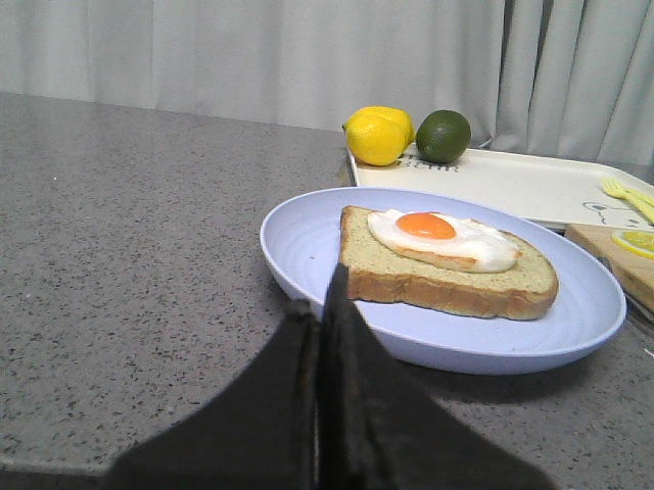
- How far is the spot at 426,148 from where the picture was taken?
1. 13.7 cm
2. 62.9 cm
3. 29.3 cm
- 2. 62.9 cm
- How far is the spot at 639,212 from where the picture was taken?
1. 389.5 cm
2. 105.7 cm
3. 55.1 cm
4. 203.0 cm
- 3. 55.1 cm
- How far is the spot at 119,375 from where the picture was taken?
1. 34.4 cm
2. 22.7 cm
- 2. 22.7 cm
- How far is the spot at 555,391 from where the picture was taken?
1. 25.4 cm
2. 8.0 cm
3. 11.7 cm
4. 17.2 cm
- 1. 25.4 cm
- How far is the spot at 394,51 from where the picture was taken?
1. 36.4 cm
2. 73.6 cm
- 2. 73.6 cm
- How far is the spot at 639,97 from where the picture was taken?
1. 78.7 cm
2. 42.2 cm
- 1. 78.7 cm
